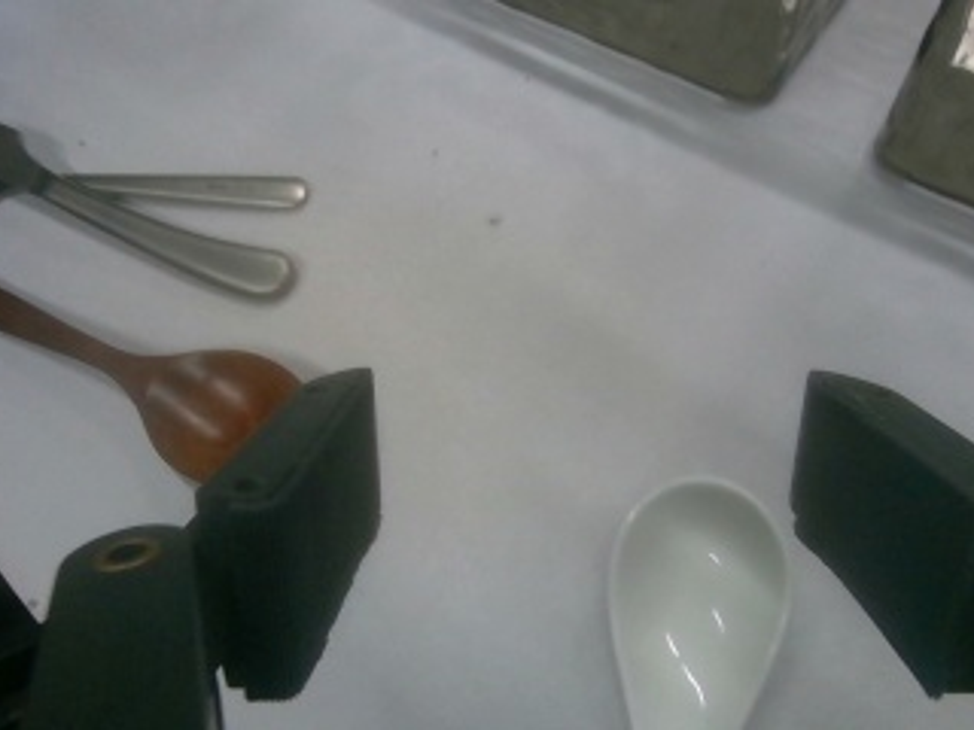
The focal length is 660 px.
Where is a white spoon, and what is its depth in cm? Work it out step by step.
Position in the image: (698, 594)
Edges: (610, 603), (786, 603)
Size in the image = 786 − 610 = 176 px
Actual size ≈ 4.4 cm
Depth = focal length × actual size ÷ size in the image = 660 × 4.4 ÷ 176 = 16.5 cm
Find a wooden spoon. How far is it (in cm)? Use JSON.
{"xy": [205, 393], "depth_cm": 19.4}
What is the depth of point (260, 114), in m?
0.26
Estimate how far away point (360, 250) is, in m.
0.23
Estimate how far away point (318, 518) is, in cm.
7.5
